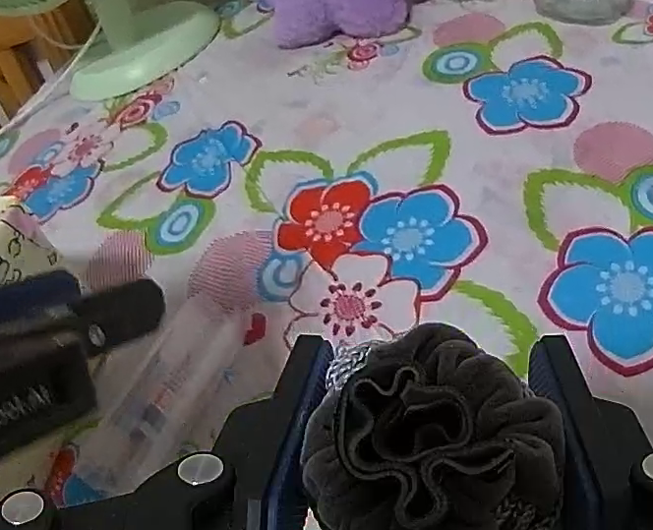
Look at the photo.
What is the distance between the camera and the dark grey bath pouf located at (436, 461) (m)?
0.080
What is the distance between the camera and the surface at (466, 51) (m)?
0.421
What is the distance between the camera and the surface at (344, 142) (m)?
0.384
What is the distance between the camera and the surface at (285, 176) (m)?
0.376
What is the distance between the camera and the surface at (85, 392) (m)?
0.128
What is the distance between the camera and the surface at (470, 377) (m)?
0.091
